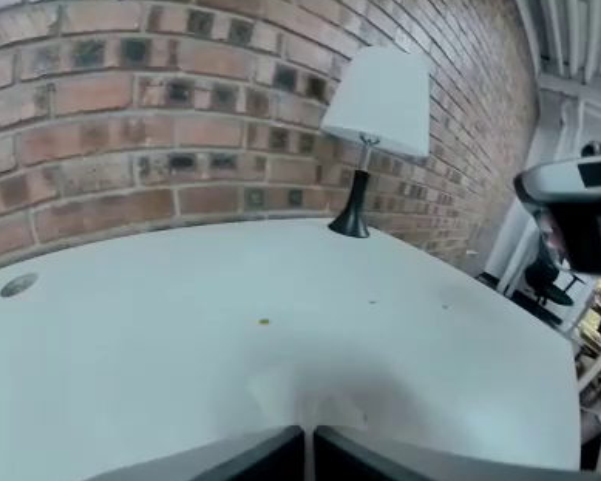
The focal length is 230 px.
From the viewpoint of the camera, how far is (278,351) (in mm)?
171

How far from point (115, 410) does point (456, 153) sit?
1291 mm

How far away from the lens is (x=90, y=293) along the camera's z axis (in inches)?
8.00

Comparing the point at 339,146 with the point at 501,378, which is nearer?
the point at 501,378

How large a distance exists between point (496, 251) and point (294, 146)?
3.15 metres

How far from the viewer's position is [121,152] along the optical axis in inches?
12.53

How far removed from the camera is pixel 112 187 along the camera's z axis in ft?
1.06

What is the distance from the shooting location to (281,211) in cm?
54.1

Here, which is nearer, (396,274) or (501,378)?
(501,378)

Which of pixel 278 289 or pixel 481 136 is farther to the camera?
pixel 481 136

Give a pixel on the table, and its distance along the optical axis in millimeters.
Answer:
(107,368), 125 millimeters

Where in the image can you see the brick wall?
[156, 75]

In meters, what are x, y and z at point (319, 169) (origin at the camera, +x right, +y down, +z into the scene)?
(0.043, -0.168, 0.563)

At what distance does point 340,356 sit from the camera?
0.17 meters

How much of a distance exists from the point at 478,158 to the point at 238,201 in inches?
52.88

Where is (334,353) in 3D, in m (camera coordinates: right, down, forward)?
(0.029, 0.093, 0.178)

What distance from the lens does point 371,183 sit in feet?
2.28

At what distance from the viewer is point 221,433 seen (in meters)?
0.10

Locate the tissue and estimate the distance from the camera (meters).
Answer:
(317,395), 0.137 meters

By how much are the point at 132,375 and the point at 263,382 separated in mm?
98
